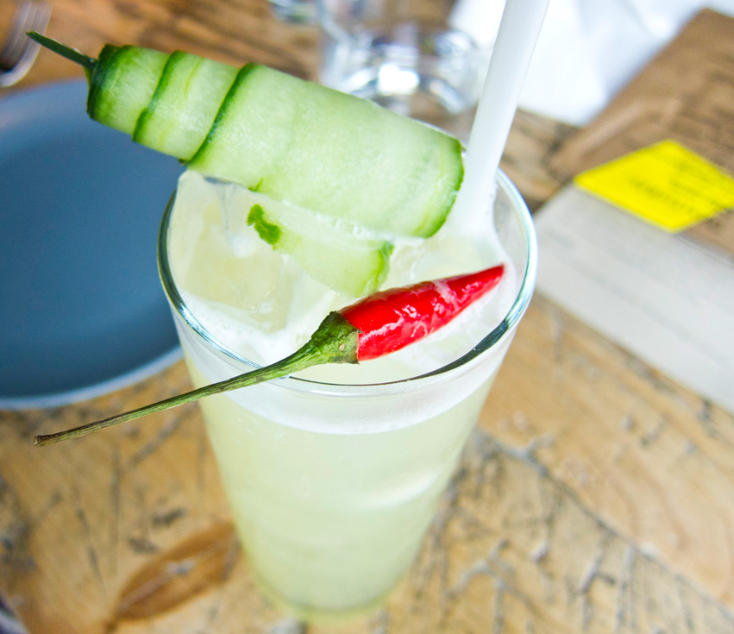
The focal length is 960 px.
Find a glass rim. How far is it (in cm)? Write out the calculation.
Position in the image: (439, 371)
Opposite edges: (178, 311), (532, 291)
Size in pixels = sqrt((532 - 178)^2 + (311 - 291)^2) = 355 px
Actual size: about 7.8 cm
Distance from the camera = focal length * actual size / size in pixels = 960 * 7.8 / 355 = 21.1 cm
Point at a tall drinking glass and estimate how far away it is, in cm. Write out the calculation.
Position in the image: (345, 449)
Opposite edges: (252, 567), (531, 222)
Size in pixels = sqrt((531 - 252)^2 + (567 - 222)^2) = 444 px
Actual size: about 10.8 cm
Distance from the camera = focal length * actual size / size in pixels = 960 * 10.8 / 444 = 23.4 cm
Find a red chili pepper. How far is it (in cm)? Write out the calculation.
Position in the image: (344, 337)
Opposite edges: (37, 444), (503, 272)
Size in pixels = sqrt((503 - 37)^2 + (444 - 272)^2) = 497 px
Actual size: about 10.4 cm
Distance from the camera = focal length * actual size / size in pixels = 960 * 10.4 / 497 = 20.1 cm
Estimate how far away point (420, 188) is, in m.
0.210
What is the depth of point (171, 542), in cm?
30.5
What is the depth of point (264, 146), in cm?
20.3
